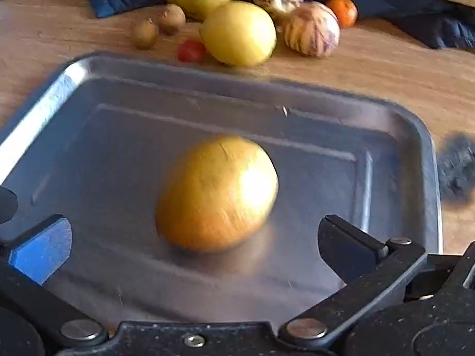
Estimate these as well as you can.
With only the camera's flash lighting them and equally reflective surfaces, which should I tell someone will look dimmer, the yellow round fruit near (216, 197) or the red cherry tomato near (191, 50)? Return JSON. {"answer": "the red cherry tomato"}
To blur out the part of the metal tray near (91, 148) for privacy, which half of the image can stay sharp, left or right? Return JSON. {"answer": "right"}
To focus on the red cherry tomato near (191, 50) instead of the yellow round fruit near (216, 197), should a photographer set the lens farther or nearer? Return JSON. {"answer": "farther"}
